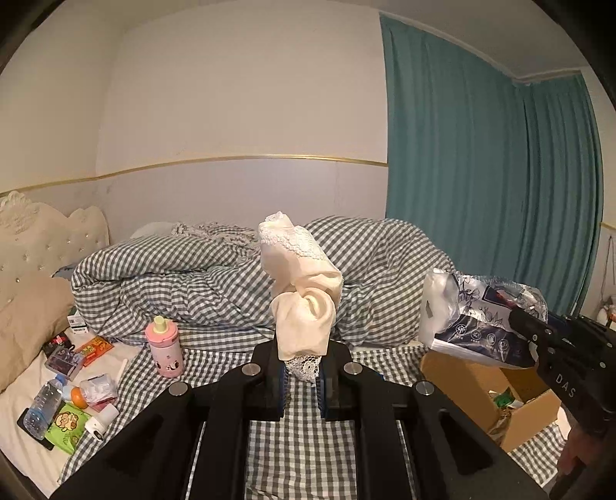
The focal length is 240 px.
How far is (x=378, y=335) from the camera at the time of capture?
58.1cm

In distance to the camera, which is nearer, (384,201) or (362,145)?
(362,145)

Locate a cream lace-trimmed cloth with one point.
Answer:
(302, 303)

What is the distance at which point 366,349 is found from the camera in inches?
24.15

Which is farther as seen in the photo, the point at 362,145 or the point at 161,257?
the point at 362,145

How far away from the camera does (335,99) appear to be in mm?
1178

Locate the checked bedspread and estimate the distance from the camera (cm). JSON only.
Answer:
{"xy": [215, 369], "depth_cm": 54.1}

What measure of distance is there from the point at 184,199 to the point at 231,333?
107.4 cm

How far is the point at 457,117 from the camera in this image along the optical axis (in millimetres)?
1235

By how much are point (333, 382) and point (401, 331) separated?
586 mm

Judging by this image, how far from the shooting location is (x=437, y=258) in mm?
672

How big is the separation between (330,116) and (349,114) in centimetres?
12.2

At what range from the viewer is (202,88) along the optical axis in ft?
3.604

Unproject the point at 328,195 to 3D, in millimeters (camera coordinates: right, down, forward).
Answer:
(174, -407, 1371)

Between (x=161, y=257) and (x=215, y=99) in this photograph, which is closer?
(x=161, y=257)

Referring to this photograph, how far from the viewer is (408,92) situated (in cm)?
118.1

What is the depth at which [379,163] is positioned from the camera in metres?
1.316

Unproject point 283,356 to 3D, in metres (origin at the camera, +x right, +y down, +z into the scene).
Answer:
(-0.006, 0.035, 0.085)

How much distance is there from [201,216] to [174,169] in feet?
1.199
